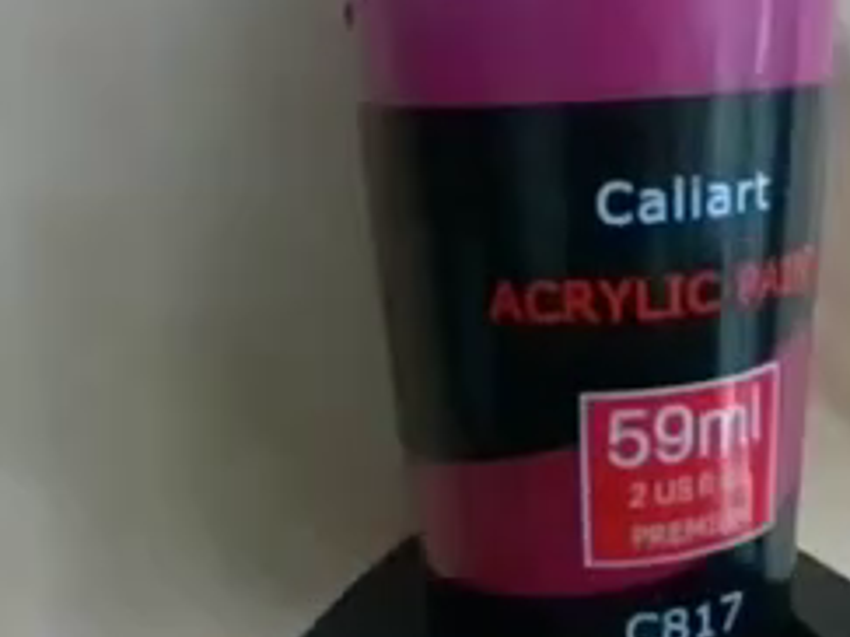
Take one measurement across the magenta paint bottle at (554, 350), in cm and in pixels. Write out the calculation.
Actual size ≈ 2.9 cm
Opposite edges: (390, 350), (809, 350)
Size in the image = 809 - 390 = 419 px
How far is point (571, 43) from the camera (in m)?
0.067
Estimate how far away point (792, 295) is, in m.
0.076
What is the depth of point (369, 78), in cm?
7.5
